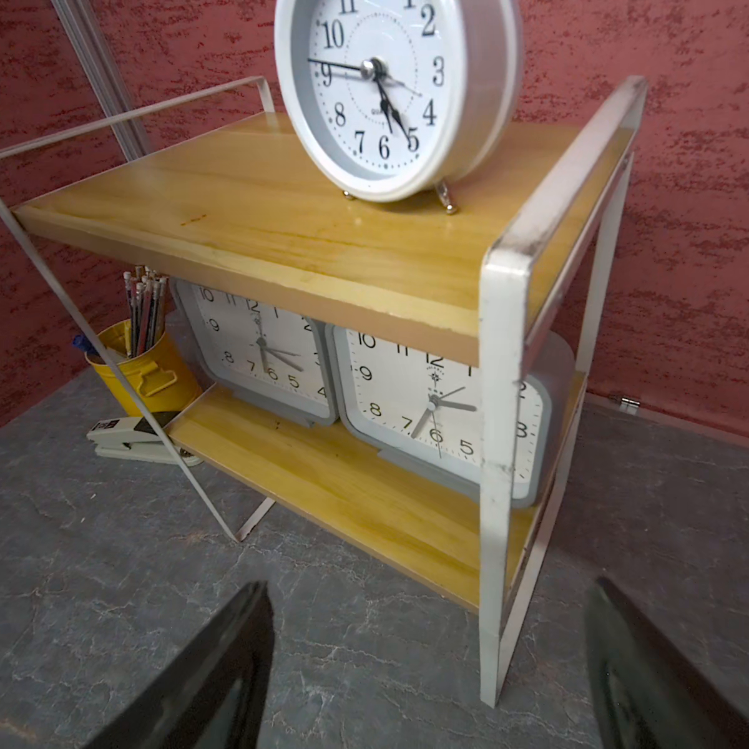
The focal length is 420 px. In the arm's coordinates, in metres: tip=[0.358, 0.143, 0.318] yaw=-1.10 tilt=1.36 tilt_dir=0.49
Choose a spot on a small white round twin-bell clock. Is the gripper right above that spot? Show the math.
Small white round twin-bell clock: at (398, 73)
Where the gripper would land: below the image
Error right in the image ≈ -0.003 m
Error up in the image ≈ 0.135 m
Image right, in the arm's axes = (cos(yaw), sin(yaw)) = (cos(-1.10), sin(-1.10)) = (0.454, -0.891)
Image up, in the arm's axes = (-sin(yaw), cos(yaw)) = (0.891, 0.454)
Move = error right × image right + error up × image up = -0.003 × (0.454, -0.891) + 0.135 × (0.891, 0.454) = (0.119, 0.064) m
Goal = tip + move = (0.358, 0.143) + (0.119, 0.064) = (0.477, 0.207) m
Distance to move = √(0.119² + 0.064²) = 0.135 m
Lined up (within 0.02 m)? 0.135 ≥ 0.02, so no
